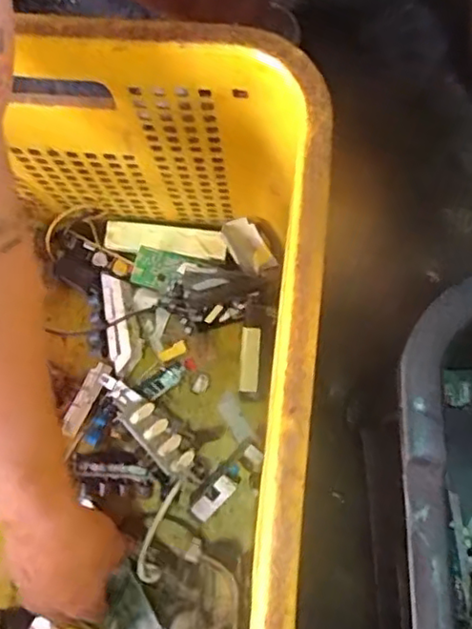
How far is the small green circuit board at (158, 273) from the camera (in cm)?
57.9
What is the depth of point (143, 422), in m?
0.53
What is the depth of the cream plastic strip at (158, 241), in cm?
58.4
